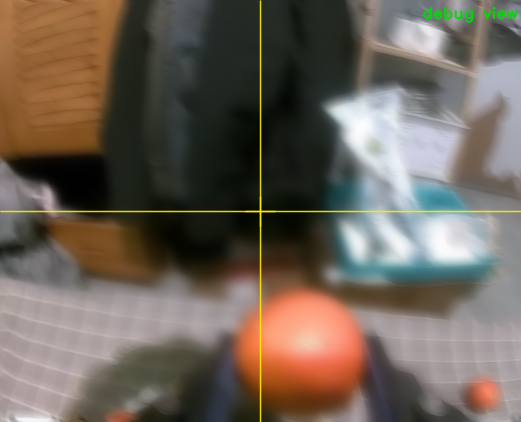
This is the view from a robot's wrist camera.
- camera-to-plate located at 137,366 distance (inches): 14
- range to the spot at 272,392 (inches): 3
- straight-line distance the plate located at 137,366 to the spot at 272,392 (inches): 14
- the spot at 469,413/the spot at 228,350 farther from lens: spot at 469,413
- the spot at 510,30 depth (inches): 23
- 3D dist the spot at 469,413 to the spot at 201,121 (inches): 23
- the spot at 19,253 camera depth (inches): 28
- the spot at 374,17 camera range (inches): 26
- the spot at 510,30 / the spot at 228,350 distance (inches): 38
